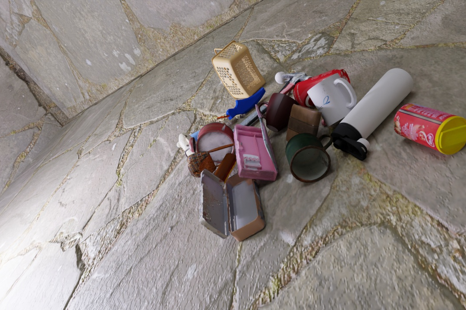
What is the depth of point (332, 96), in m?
0.87
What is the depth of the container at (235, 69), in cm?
144.9
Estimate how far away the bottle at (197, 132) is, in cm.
130.8
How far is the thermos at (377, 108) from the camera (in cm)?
84.7
